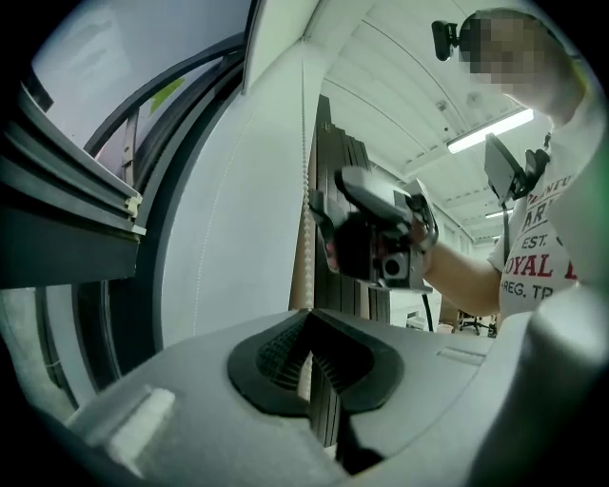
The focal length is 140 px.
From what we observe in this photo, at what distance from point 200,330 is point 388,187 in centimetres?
36.3

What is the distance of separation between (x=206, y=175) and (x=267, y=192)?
13.3cm

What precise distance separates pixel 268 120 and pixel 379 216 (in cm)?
38.3

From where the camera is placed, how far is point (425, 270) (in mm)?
177

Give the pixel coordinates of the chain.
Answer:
(305, 171)

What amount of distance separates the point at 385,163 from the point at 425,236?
8.261ft

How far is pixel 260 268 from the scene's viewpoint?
0.262 metres

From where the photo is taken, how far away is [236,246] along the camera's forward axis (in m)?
0.252

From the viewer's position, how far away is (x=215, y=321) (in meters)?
0.221

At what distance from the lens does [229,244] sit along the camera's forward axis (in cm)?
24.8

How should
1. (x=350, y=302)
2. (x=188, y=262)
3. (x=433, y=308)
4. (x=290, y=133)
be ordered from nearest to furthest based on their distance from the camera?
(x=188, y=262)
(x=290, y=133)
(x=350, y=302)
(x=433, y=308)

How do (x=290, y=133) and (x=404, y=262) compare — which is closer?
(x=404, y=262)

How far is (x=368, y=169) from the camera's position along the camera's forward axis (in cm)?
65.3

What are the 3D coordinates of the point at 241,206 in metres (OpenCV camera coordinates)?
(-0.125, -0.069, 0.263)

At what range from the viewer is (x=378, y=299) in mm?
553

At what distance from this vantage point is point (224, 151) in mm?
259

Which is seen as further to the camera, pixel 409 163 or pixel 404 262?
pixel 409 163

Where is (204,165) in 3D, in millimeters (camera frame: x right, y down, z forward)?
(-211, -159, 242)
